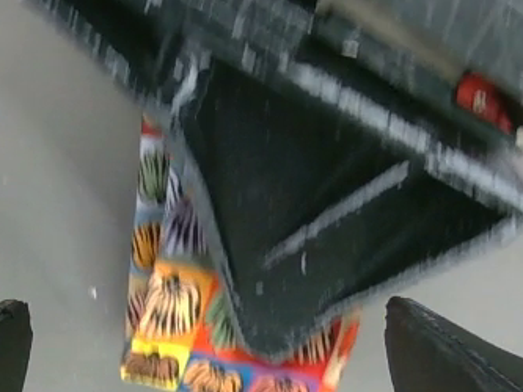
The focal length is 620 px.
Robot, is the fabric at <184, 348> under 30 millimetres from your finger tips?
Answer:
Yep.
